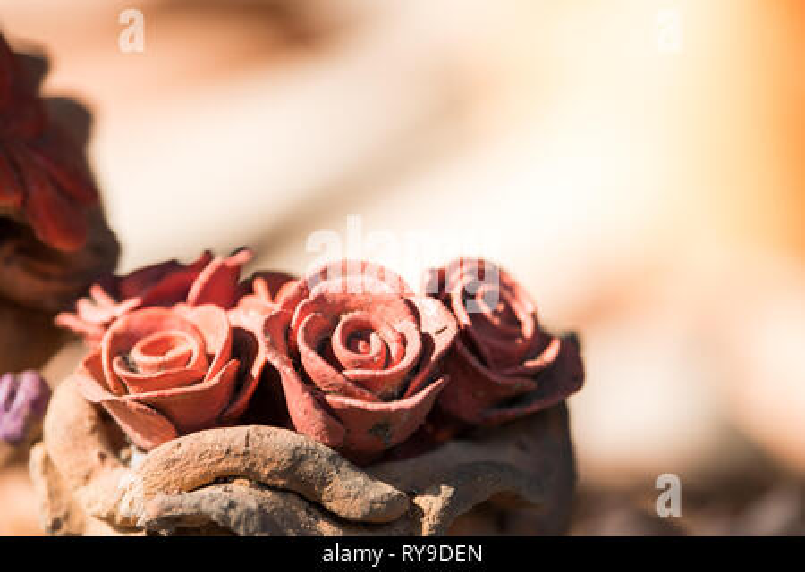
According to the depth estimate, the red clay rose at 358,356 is 28.5 centimeters from the camera.
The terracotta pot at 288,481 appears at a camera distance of 28.0 centimeters.
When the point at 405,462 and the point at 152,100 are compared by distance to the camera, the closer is the point at 405,462.
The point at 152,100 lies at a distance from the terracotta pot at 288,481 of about 15.2 centimeters.
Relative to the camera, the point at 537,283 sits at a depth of 37.8 centimeters.
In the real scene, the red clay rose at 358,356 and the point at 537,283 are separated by 10.6 centimeters, point to point.
